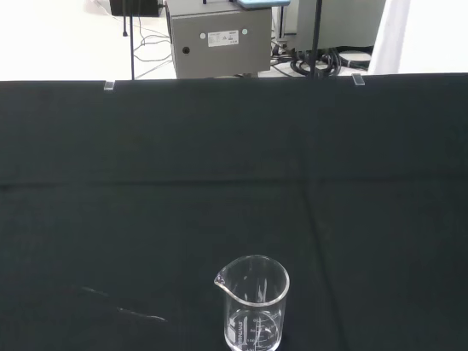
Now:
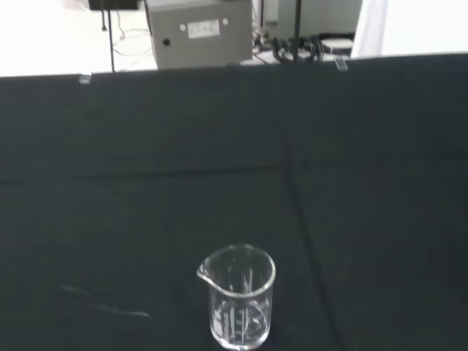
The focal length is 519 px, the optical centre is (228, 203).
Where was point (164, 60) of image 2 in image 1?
[184, 68]
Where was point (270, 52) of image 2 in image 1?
[288, 63]
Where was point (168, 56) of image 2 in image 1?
[187, 64]
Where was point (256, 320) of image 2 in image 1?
[268, 329]
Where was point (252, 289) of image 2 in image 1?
[266, 299]
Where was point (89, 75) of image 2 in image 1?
[112, 82]
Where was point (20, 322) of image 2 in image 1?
[43, 320]
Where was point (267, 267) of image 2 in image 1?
[281, 279]
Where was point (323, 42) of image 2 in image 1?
[341, 55]
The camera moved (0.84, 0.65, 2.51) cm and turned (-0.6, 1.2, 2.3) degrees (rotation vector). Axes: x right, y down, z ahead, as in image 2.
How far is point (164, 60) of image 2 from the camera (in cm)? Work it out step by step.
Match in image 1: (184, 68)
Lens distortion: small
With the camera's turn undone = (184, 68) rotated by (0.6, -1.2, -2.3) degrees = (167, 64)
Parallax in y = 64 − 60 = 4 px, too small to triangulate
Estimated depth ≈ 227.5 cm
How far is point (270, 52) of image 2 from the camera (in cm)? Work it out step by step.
Match in image 1: (288, 63)
Lens distortion: small
With the camera's turn undone = (288, 63) rotated by (0.6, -1.2, -2.3) degrees = (271, 55)
Parallax in y = 55 − 52 = 3 px, too small to triangulate
Estimated depth ≈ 276.3 cm
